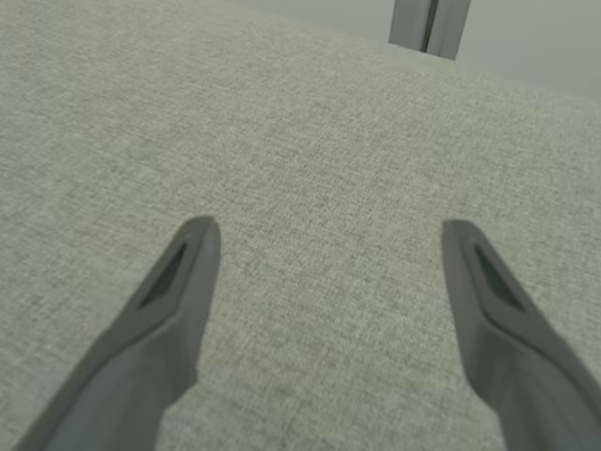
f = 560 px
Operator: Determine whether pixel (533, 175) is located at a distance greater than 40 cm from the camera. Yes or no?
Robot: No
Operator: How far does pixel (389, 99) lie from the point of view of this shot? Roughly is fine. Tell me briefly.
Robot: Pixel (389, 99) appears at a camera distance of 24 cm.
Operator: So how far away from us is pixel (286, 88) in this picture? Roughly is fine. Tell me briefly.
Robot: The image puts pixel (286, 88) at a depth of 24 cm.
Operator: what is distance between pixel (3, 210) and pixel (389, 99)
Roughly is fine. Tell me briefly.
Robot: Between pixel (3, 210) and pixel (389, 99), the distance is 15 cm.
Operator: How far is pixel (533, 175) located from pixel (197, 46)? Roughly is fine. Answer in a sentence.
Robot: A straight line from pixel (533, 175) to pixel (197, 46) would be 16 cm long.
Operator: Compare the depth of pixel (3, 210) and pixel (500, 2). Which is farther? Answer in a sentence.
Robot: Comparing how far pixel (3, 210) and pixel (500, 2) are from the camera, the farther is pixel (500, 2).
Operator: For this image, determine the depth of pixel (197, 46). Roughly is fine. Tell me briefly.
Robot: The depth of pixel (197, 46) is 27 cm.
